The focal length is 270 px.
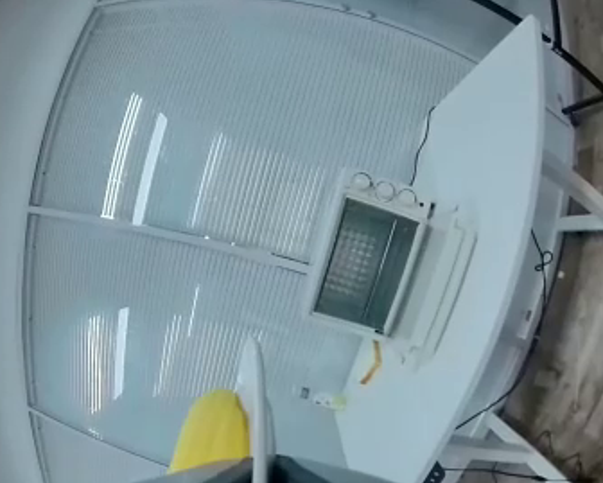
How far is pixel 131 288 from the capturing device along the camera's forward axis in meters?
0.978

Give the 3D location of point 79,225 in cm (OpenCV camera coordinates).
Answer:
(-94.8, -13.0, 98.9)

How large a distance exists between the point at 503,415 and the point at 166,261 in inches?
66.39

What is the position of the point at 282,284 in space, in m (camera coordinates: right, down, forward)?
(-0.068, 0.157, 1.004)

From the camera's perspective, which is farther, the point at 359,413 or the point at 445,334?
the point at 359,413

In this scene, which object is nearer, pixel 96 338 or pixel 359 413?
pixel 359 413

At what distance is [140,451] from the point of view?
911mm

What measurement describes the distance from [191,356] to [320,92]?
1158 millimetres

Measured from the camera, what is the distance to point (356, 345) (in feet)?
3.284

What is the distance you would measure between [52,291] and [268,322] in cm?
104.2

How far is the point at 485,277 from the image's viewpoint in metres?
0.455

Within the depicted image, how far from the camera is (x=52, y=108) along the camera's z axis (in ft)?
3.325

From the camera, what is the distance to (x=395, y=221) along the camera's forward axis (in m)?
0.790

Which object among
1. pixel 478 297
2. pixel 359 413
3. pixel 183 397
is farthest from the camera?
pixel 183 397

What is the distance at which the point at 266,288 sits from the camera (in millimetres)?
1001

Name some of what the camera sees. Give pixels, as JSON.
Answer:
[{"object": "microwave", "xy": [377, 264]}]

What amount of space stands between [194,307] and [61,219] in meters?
0.764

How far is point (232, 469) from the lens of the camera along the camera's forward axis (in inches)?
2.67
